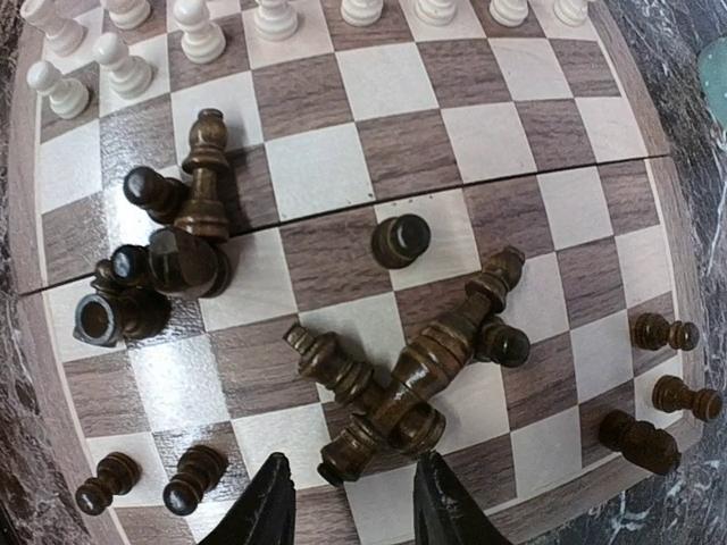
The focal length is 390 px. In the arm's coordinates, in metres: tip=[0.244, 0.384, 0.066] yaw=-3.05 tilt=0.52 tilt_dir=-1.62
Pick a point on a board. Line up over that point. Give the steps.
Board: pixel (506, 135)
Going straight down, the gripper lands at: (354, 469)
Error right in the picture ~ 0.057 m
Error up in the picture ~ 0.103 m
Picture right, in the arm's axes = (cos(yaw), sin(yaw)) = (cos(-3.05), sin(-3.05)) = (-0.996, -0.091)
Picture up, in the arm's axes = (-sin(yaw), cos(yaw)) = (0.091, -0.996)
Move = error right * picture right + error up * picture up = 0.057 * (-0.996, -0.091) + 0.103 * (0.091, -0.996) = (-0.047, -0.108) m
Goal = tip + move = (0.244, 0.384) + (-0.047, -0.108) = (0.197, 0.276) m
Distance to move = sqrt((-0.047)**2 + (-0.108)**2) = 0.118 m
Already lined up (within 0.02 m)? 0.118 >= 0.02, so no
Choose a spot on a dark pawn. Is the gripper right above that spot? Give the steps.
Dark pawn: pixel (117, 471)
Going straight down, the gripper lands at: (354, 469)
Error right in the picture ~ -0.080 m
Error up in the picture ~ -0.015 m
Picture right, in the arm's axes = (cos(yaw), sin(yaw)) = (cos(-3.05), sin(-3.05)) = (-0.996, -0.091)
Picture up, in the arm's axes = (-sin(yaw), cos(yaw)) = (0.091, -0.996)
Move = error right * picture right + error up * picture up = -0.080 * (-0.996, -0.091) + (-0.015) * (0.091, -0.996) = (0.078, 0.022) m
Goal = tip + move = (0.244, 0.384) + (0.078, 0.022) = (0.322, 0.406) m
Distance to move = sqrt(0.078**2 + 0.022**2) = 0.081 m
Lined up (within 0.02 m)? 0.081 >= 0.02, so no
